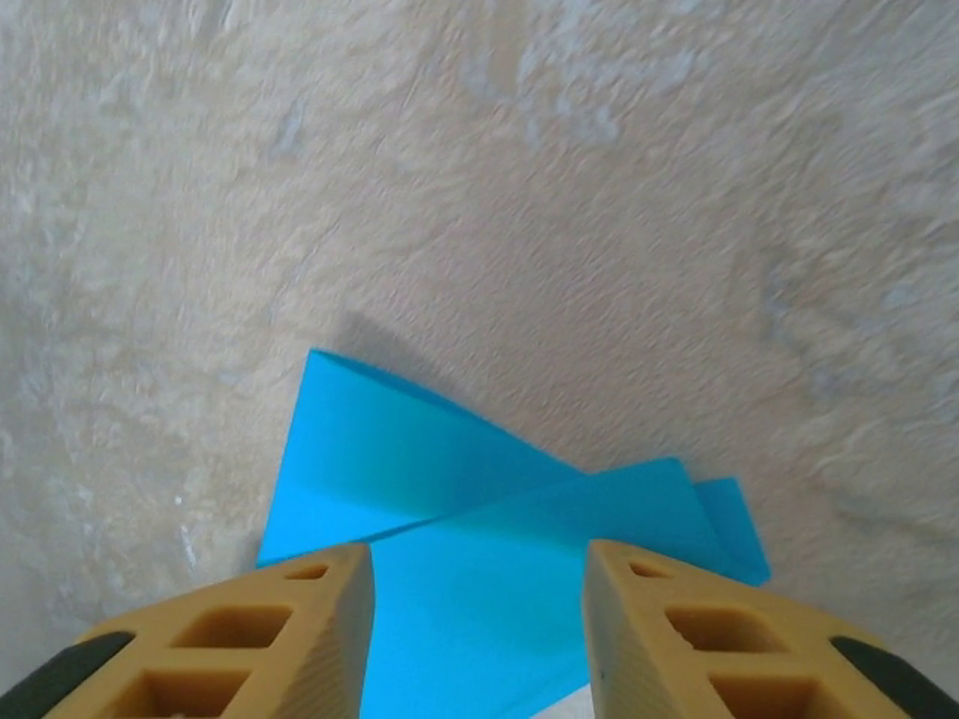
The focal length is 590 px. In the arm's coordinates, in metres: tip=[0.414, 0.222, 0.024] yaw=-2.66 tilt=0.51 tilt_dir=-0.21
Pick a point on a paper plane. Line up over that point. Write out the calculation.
Paper plane: pixel (448, 465)
Spot straight below the gripper: (503, 542)
Offset right in the picture: about -0.011 m
Offset up in the picture: about 0.012 m
Picture right, in the arm's axes = (cos(yaw), sin(yaw)) = (cos(-2.66), sin(-2.66)) = (-0.886, -0.463)
Picture up, in the arm's axes = (-sin(yaw), cos(yaw)) = (0.463, -0.886)
Move = offset right * picture right + offset up * picture up = -0.011 * (-0.886, -0.463) + 0.012 * (0.463, -0.886) = (0.015, -0.006) m
New position = tip + move = (0.414, 0.222) + (0.015, -0.006) = (0.429, 0.216) m
Distance to move = sqrt(0.015^2 + (-0.006)^2) = 0.016 m
Lined up before the move (within 0.02 m)? 0.016 < 0.02, so yes
